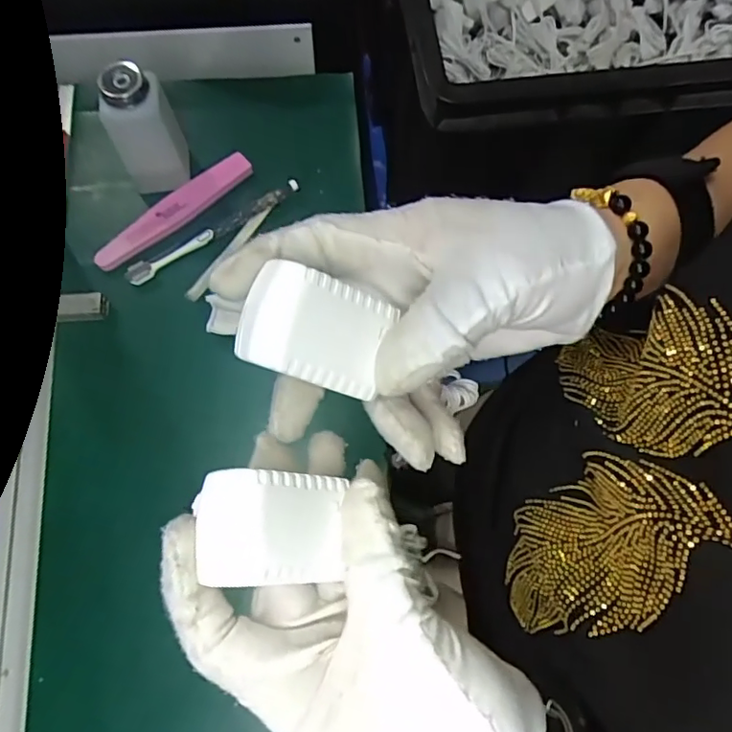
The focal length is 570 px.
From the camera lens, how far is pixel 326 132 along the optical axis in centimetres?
58.2

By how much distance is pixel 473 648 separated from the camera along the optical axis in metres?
0.193

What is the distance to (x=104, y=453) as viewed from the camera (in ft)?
1.747

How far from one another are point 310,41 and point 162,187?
27.9 cm

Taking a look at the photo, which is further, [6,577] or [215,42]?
[215,42]

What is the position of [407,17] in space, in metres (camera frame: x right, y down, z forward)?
(0.035, -0.293, 0.479)

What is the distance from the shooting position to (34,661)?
450 mm

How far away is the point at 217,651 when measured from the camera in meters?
0.191

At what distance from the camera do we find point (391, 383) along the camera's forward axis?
208mm

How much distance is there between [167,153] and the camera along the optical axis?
1.703ft

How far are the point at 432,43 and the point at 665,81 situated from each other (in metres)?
0.180

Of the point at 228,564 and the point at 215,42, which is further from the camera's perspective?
the point at 215,42

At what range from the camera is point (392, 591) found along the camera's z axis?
0.194 m

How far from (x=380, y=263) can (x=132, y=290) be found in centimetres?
38.9

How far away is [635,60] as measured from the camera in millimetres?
656

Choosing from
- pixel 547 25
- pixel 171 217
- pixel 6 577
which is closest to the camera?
pixel 6 577

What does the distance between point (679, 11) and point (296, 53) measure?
491 mm

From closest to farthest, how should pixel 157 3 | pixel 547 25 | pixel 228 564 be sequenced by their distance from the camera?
pixel 228 564 < pixel 157 3 < pixel 547 25

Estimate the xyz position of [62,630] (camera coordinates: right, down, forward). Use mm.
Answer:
(-250, 219, 469)

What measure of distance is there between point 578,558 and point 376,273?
14.2cm

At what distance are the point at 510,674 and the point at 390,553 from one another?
0.197 feet

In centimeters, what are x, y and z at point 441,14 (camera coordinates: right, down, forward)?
(8.9, -41.5, 67.2)

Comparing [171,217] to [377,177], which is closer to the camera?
[171,217]
